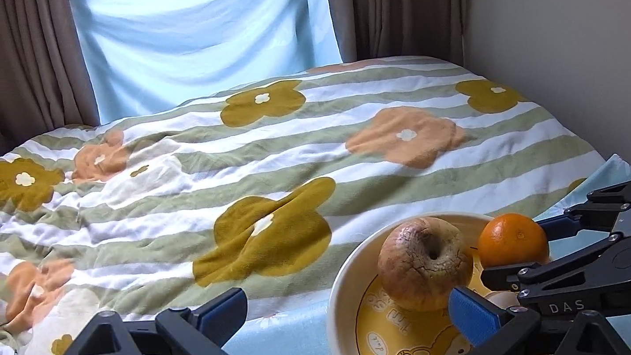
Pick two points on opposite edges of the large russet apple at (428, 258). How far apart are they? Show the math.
Actual span ≈ 7.1 cm
Edge pixels: (391, 298), (457, 228)
Span in pixels = √((457 - 391)² + (298 - 228)²) = 96 px
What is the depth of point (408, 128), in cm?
79.0
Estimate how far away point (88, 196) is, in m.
0.721
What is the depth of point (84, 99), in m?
1.012
